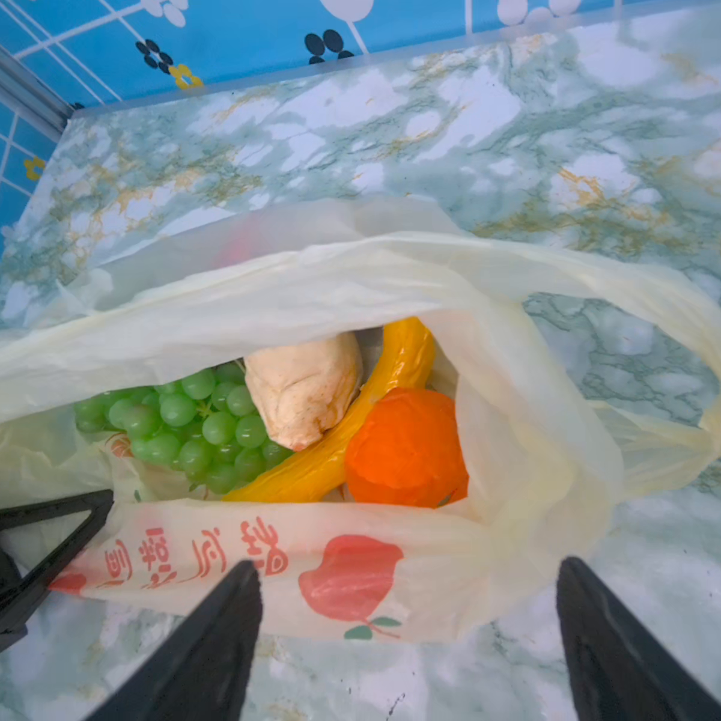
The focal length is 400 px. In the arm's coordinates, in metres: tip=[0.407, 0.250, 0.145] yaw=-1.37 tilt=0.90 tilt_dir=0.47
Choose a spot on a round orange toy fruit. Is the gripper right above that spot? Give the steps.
Round orange toy fruit: at (404, 452)
Spot straight below the gripper: (476, 556)
Gap right in the image ≈ -0.025 m
Gap up in the image ≈ 0.043 m
Image right, in the arm's axes = (cos(yaw), sin(yaw)) = (cos(-1.37), sin(-1.37)) = (0.199, -0.980)
Image up, in the arm's axes = (-sin(yaw), cos(yaw)) = (0.980, 0.199)
Move = gap right × image right + gap up × image up = -0.025 × (0.199, -0.980) + 0.043 × (0.980, 0.199) = (0.037, 0.033) m
Target = tip + move = (0.407, 0.250) + (0.037, 0.033) = (0.444, 0.283) m
Length of the move = √(0.037² + 0.033²) = 0.050 m
Lined up (within 0.02 m)? 0.050 ≥ 0.02, so no
